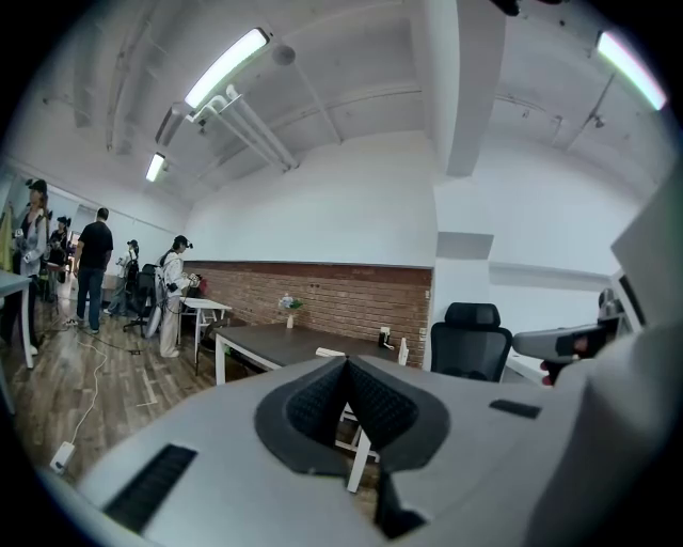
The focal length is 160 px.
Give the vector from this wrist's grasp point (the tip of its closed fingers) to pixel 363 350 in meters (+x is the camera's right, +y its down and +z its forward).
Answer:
(0.133, 0.495, 0.956)

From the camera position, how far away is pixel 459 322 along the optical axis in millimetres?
893

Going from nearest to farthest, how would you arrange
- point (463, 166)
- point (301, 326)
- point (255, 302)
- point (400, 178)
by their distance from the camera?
point (463, 166)
point (400, 178)
point (301, 326)
point (255, 302)

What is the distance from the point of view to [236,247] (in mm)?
2102

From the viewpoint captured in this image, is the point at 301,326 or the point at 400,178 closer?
the point at 400,178

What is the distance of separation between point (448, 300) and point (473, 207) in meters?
0.683

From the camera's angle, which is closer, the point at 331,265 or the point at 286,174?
the point at 331,265

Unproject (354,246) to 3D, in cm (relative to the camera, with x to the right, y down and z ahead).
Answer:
(10.2, -24.3, 141.6)

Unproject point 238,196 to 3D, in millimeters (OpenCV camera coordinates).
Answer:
(-1873, -1385, 2408)

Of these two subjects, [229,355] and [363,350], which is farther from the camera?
[229,355]

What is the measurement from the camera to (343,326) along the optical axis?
4.798 ft

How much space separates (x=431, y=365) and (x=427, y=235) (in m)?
0.972

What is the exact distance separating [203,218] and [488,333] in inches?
196.43

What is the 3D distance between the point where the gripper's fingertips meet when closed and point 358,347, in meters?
1.128

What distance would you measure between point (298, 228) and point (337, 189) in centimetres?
59.9

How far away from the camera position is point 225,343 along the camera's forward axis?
906mm

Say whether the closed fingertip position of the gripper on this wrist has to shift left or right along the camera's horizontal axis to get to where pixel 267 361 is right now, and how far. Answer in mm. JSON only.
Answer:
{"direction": "left", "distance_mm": 403}

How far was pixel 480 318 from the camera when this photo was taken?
2.752 feet

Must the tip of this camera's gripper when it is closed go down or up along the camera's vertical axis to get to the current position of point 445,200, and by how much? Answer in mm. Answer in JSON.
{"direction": "up", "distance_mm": 580}

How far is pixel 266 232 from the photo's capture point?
74.55 inches

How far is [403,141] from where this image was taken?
1436 millimetres

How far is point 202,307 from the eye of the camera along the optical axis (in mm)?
1599

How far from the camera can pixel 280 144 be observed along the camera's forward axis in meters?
1.591

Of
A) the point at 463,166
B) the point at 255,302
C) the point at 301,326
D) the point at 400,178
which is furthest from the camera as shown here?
the point at 255,302

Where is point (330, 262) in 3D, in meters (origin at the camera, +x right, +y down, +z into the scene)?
(-0.122, -0.104, 1.485)

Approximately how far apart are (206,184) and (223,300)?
2.787 meters

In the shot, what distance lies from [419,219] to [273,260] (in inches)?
61.51
